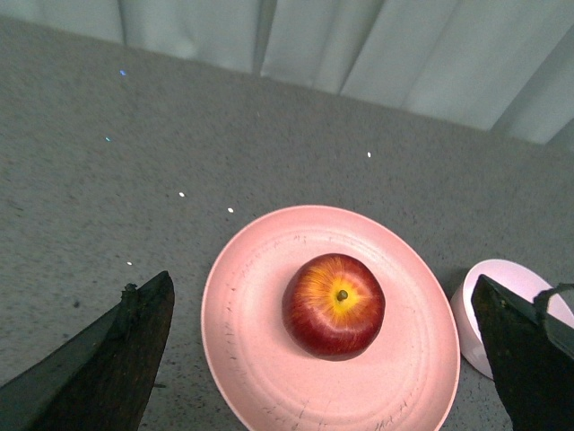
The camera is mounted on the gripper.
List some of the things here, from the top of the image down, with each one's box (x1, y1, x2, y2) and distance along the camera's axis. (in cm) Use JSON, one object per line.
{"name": "white curtain", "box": [0, 0, 574, 149], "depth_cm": 50.2}
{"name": "pink plate", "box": [201, 206, 460, 431], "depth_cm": 30.6}
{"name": "red apple", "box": [283, 253, 386, 361], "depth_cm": 25.5}

